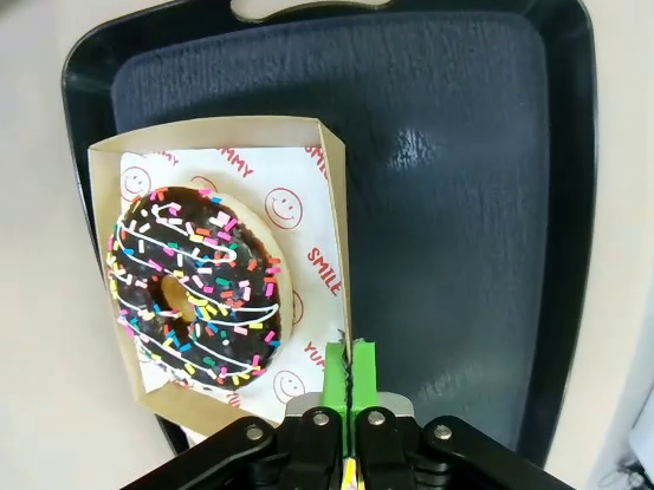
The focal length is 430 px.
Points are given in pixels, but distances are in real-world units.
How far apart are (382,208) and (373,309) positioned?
64 mm

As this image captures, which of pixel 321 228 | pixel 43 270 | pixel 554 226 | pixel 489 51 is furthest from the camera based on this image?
pixel 43 270

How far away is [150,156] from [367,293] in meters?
0.145

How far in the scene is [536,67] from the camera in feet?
0.671

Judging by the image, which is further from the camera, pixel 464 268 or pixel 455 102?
pixel 464 268

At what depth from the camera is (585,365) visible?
28.0 cm

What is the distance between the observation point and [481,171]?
0.227 metres

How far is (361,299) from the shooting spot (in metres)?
0.257

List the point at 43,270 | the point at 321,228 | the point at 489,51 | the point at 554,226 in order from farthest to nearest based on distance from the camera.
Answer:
the point at 43,270 → the point at 554,226 → the point at 489,51 → the point at 321,228

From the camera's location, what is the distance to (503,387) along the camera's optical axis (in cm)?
28.1

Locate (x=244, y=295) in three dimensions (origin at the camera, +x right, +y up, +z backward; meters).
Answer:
(-0.031, -0.019, -0.160)

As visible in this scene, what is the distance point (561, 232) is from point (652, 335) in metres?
1.526

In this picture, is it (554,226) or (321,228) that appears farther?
(554,226)

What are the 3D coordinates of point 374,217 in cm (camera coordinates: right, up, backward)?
(2.6, 1.5, -23.9)

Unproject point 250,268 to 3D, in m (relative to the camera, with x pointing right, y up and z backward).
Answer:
(-0.028, -0.009, -0.157)

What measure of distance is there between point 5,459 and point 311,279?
0.494m

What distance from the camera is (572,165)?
0.211 meters

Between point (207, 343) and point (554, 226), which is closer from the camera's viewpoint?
point (207, 343)

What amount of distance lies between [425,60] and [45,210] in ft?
0.844

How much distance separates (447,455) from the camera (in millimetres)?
87

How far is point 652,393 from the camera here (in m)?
1.348

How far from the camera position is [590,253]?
217 millimetres
